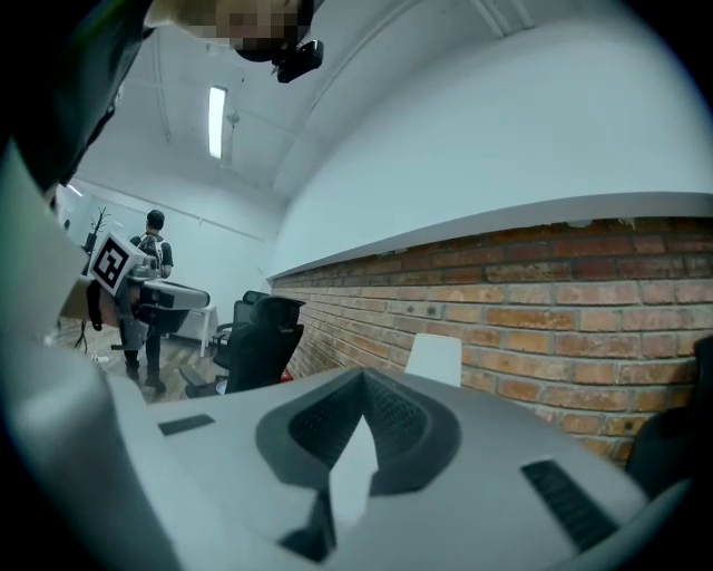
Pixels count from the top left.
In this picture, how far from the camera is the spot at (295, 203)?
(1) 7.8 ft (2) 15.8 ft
1

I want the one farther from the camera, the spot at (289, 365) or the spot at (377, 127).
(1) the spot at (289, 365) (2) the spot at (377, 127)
1

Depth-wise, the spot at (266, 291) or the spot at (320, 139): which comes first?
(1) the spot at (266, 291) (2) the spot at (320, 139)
2

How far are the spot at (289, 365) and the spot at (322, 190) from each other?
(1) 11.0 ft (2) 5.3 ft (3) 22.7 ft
2

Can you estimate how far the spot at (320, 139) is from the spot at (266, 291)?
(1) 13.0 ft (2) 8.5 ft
2

